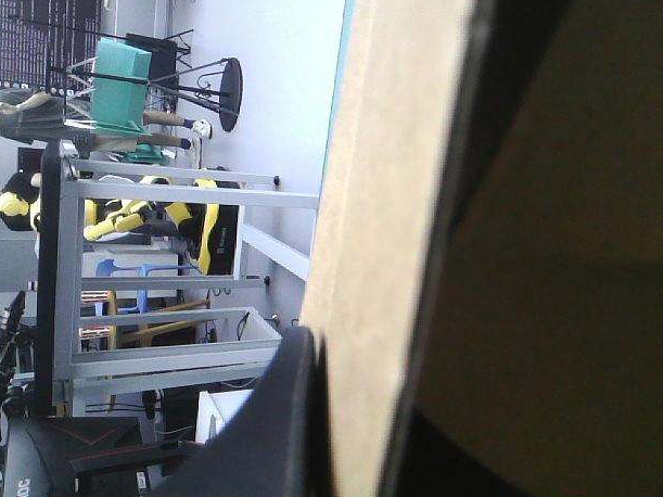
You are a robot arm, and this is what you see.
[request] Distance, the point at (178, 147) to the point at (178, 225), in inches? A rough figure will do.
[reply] Roughly 31 in in a straight line.
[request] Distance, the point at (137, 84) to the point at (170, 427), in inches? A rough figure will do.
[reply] Roughly 85 in in a straight line.
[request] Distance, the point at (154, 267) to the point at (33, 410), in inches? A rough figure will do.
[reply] Roughly 81 in in a straight line.
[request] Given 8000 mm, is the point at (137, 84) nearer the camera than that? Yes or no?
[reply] yes
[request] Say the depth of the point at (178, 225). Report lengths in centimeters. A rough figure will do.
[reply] It's 328 cm away.
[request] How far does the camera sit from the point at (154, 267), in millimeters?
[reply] The camera is 3628 mm from the point at (154, 267).
